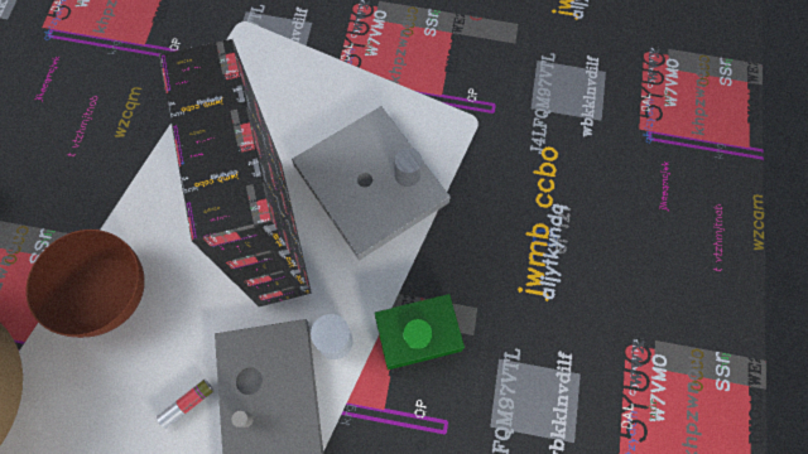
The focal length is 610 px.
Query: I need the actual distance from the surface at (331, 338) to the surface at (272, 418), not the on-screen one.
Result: ~8.9 cm
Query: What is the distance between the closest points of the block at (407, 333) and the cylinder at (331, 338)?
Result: ~2.5 cm
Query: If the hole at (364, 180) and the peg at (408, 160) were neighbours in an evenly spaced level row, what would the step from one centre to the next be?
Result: ~4.2 cm
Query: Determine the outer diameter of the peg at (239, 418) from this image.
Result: ~1.3 cm
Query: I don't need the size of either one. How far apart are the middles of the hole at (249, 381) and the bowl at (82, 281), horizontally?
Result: ~16.7 cm
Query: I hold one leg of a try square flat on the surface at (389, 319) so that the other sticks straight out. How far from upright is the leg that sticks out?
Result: ~0 deg
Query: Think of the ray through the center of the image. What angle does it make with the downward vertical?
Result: ~19 deg
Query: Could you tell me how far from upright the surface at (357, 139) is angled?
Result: ~90 deg
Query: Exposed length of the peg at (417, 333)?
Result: ~0.8 cm
